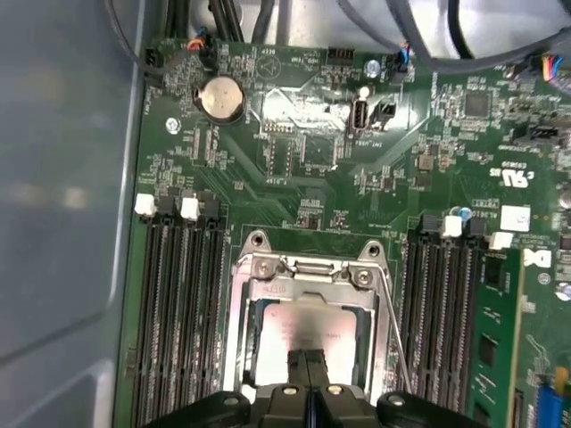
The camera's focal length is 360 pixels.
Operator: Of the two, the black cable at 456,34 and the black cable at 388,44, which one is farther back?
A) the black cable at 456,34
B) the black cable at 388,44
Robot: A) the black cable at 456,34
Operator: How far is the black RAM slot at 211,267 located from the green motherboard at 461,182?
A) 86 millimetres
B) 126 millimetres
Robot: B) 126 millimetres
